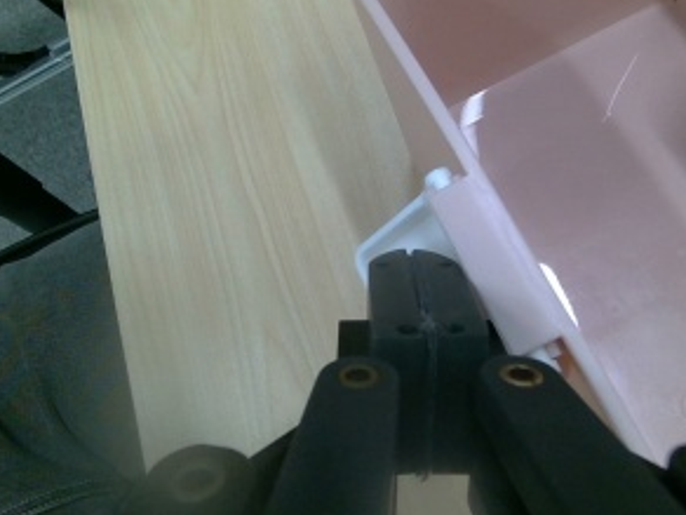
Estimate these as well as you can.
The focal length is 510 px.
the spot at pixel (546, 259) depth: 203 mm
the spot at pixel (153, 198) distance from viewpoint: 268 mm
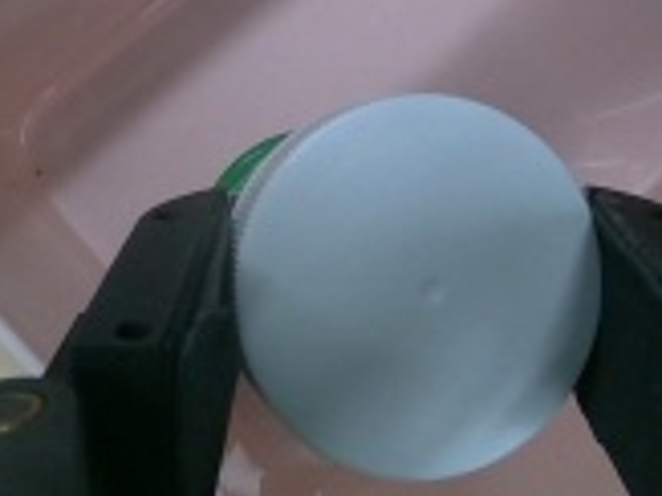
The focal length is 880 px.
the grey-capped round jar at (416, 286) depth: 92 mm
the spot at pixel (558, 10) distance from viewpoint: 289 mm
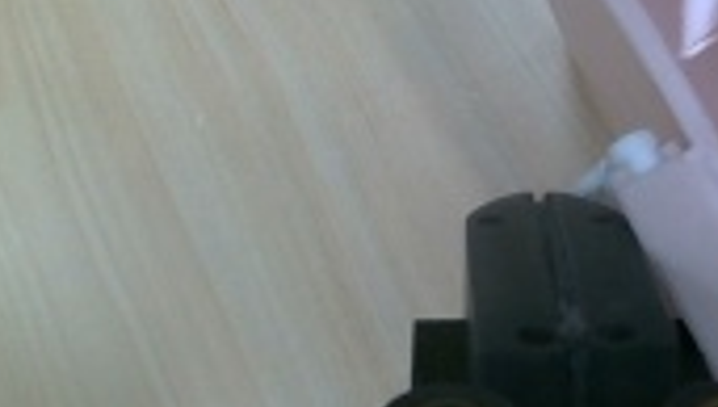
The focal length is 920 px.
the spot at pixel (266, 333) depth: 234 mm
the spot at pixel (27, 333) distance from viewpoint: 260 mm
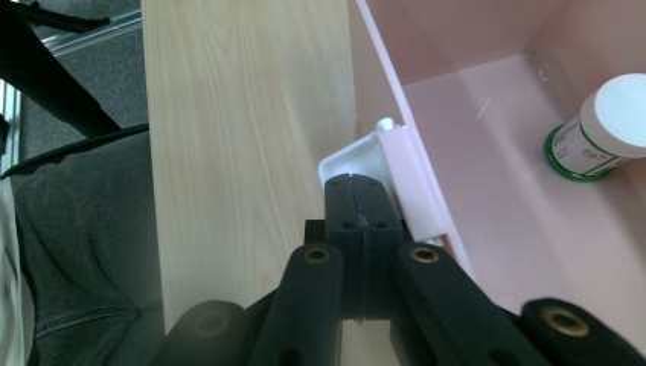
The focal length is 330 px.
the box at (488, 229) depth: 201 mm
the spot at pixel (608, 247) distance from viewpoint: 189 mm
